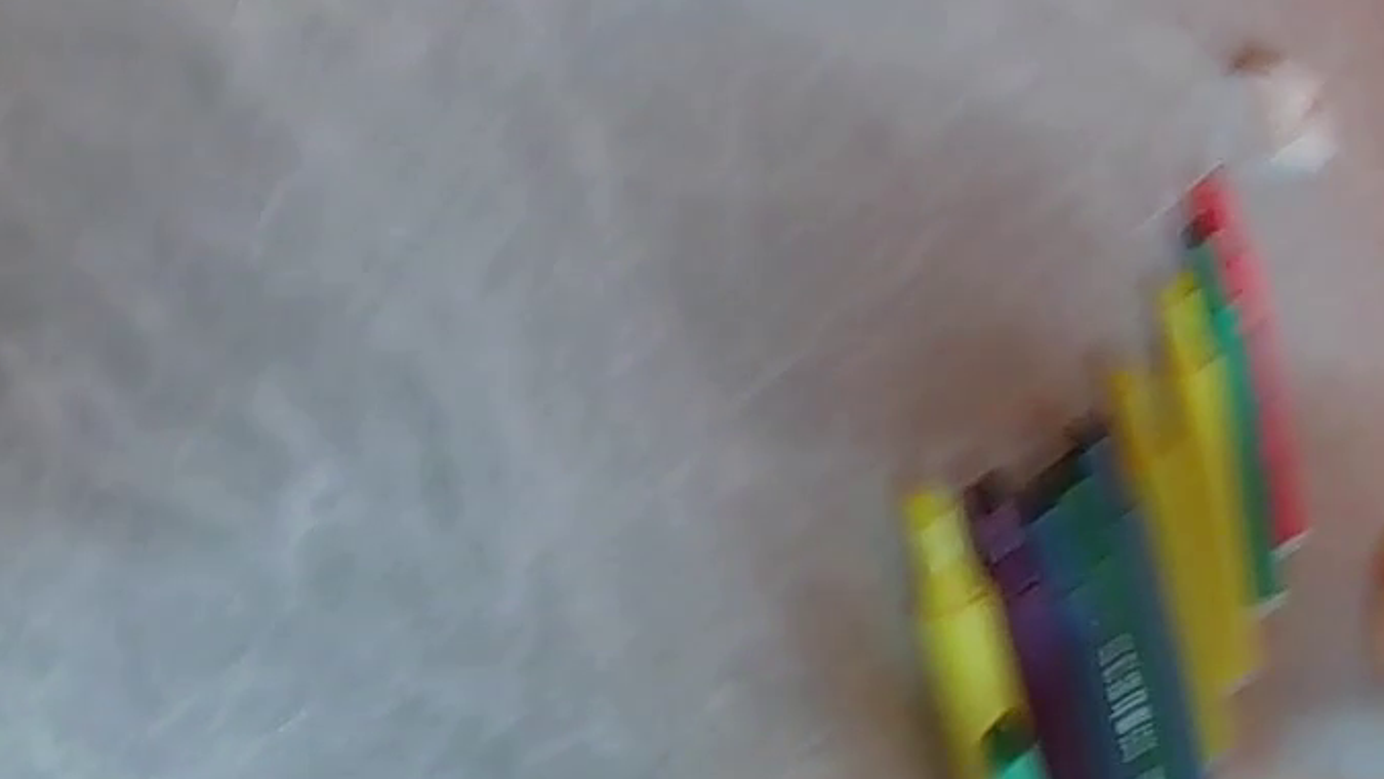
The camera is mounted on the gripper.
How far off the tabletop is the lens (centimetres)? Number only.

17.7

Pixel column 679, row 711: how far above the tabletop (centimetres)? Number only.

0.0

